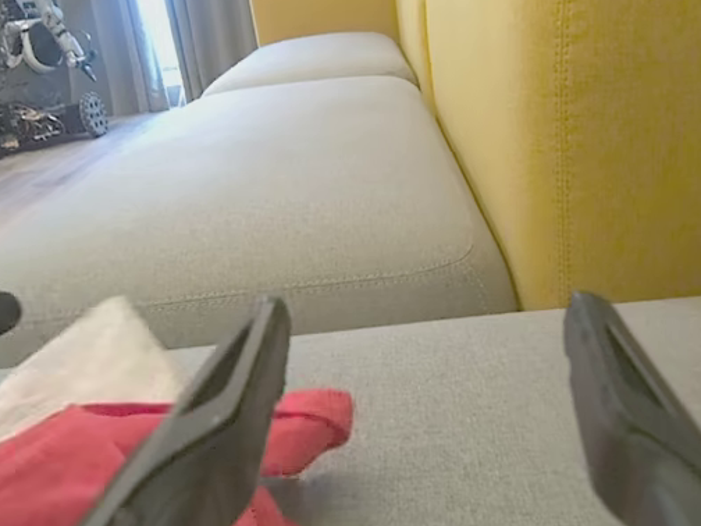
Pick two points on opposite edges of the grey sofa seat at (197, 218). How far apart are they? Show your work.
Physical size ≈ 49.3 cm
Edges: (14, 238), (469, 189)
Size in pixels = √((469 − 14)² + (238 − 189)²) = 458 px
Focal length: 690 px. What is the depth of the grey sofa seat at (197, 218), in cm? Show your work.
Distance from the camera = focal length × physical size ÷ size in pixels = 690 × 49.3 ÷ 458 = 74.3 cm
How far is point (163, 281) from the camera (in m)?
0.610
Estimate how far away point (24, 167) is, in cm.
272.5
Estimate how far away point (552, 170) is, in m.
0.544
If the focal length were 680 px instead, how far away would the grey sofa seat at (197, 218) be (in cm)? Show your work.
Distance from the camera = focal length × physical size ÷ size in pixels = 680 × 49.3 ÷ 458 = 73.2 cm
